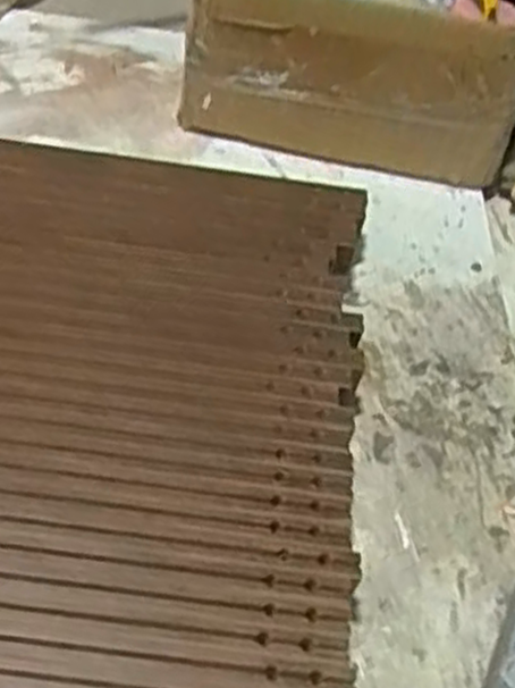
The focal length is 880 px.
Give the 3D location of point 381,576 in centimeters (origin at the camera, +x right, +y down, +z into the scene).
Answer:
(6.7, 12.6, 47.0)

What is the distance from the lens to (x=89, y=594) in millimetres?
383

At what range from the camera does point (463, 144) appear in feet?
2.266

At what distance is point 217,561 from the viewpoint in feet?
1.331

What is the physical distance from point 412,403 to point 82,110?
0.363m

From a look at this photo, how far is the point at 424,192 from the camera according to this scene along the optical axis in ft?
2.355

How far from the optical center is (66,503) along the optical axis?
416 mm

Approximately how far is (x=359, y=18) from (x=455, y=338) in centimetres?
22.6

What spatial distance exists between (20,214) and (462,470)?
311mm

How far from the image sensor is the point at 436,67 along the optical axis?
2.143ft

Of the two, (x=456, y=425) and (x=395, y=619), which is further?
(x=456, y=425)

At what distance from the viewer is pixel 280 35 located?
643 millimetres

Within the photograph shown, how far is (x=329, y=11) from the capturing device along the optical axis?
2.077 ft

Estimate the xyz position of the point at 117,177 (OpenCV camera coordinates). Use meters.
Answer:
(-0.093, -0.108, 0.589)

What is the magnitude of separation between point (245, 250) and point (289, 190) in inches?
2.91

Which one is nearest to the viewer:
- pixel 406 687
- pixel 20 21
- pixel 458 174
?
pixel 406 687

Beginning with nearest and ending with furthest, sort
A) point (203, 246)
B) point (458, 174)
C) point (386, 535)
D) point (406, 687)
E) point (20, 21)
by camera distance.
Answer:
point (406, 687), point (386, 535), point (203, 246), point (458, 174), point (20, 21)

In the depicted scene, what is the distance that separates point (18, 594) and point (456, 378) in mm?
324

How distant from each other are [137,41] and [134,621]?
0.555m

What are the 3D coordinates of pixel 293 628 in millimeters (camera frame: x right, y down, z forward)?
(16, 129, 390)

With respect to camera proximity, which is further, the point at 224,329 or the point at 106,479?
the point at 224,329

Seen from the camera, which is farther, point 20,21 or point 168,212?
point 20,21

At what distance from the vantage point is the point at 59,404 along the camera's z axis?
0.457m
